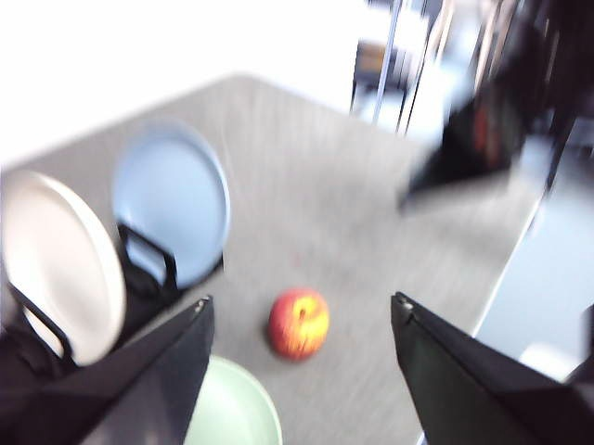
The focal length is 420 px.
**right or left: gripper position relative to the green plate at (234, 413) in the photo?**
Right.

**Does the apple fall outside a 30 cm radius around the gripper's fingertips?**
Yes.

**With respect to the image's vertical axis, is the apple displaced down or up from the green plate at (234, 413)?**
Up.

